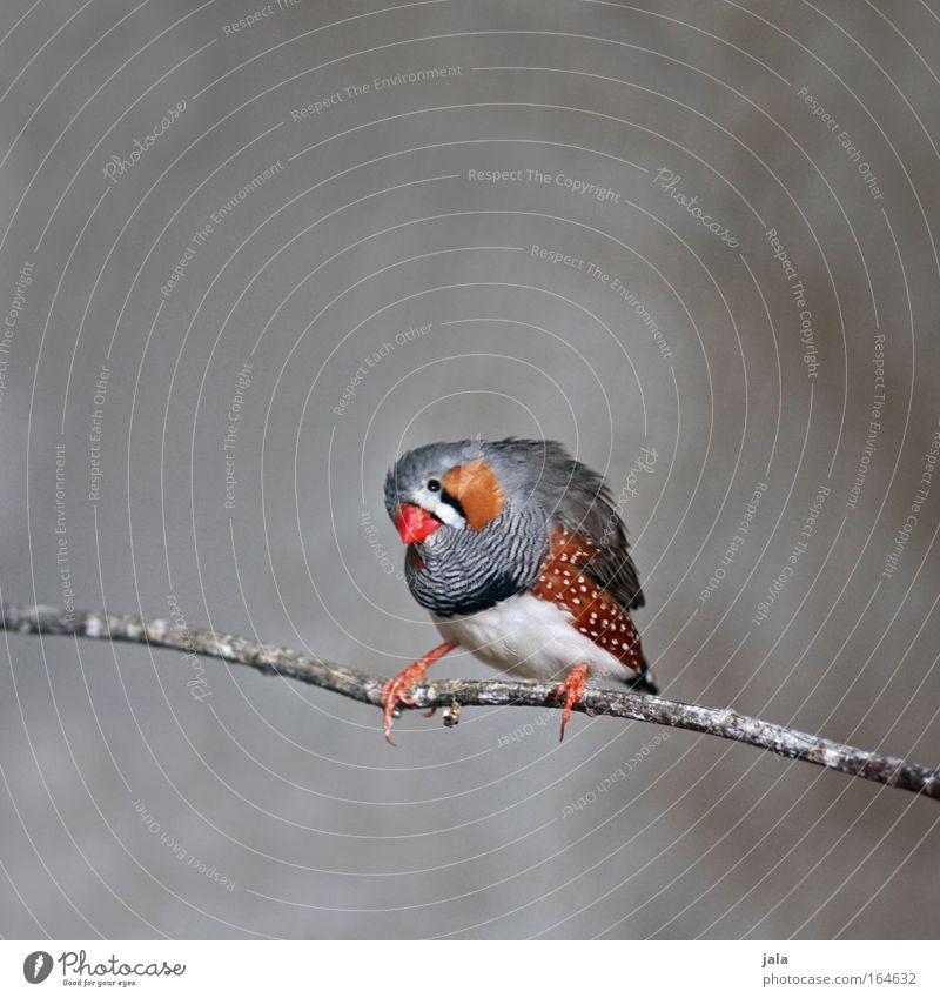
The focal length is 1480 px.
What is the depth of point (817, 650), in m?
0.392
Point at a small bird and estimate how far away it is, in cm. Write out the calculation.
Position in the image: (516, 564)
Edge pixels: (417, 449), (645, 691)
Span in the image = sqrt((645 - 417)^2 + (691 - 449)^2) = 332 px
Real span ≈ 8.4 cm
Distance = focal length * real span / span in the image = 1480 * 8.4 / 332 = 37.4 cm
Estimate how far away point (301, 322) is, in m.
0.372
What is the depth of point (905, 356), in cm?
39.0
